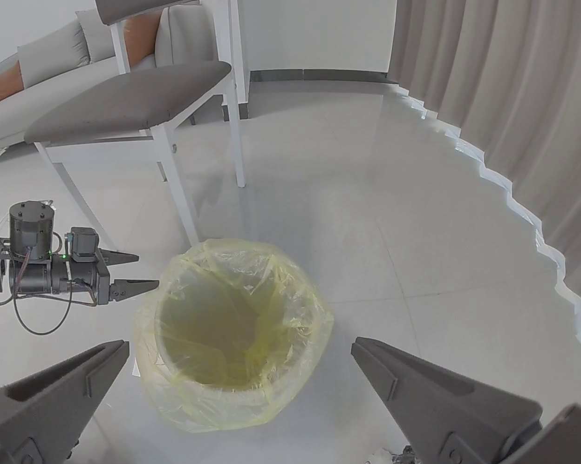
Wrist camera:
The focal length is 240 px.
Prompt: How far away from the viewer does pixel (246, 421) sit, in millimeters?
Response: Roughly 233 mm from the viewpoint.

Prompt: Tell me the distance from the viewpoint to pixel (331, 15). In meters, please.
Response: I'd say 1.410 m.

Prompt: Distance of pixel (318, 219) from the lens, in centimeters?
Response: 76.6 cm from the camera.

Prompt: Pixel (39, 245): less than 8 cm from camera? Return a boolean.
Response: false

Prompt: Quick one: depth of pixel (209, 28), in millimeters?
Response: 984 mm, roughly.

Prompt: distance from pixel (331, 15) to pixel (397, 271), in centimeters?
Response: approx 182.6 cm

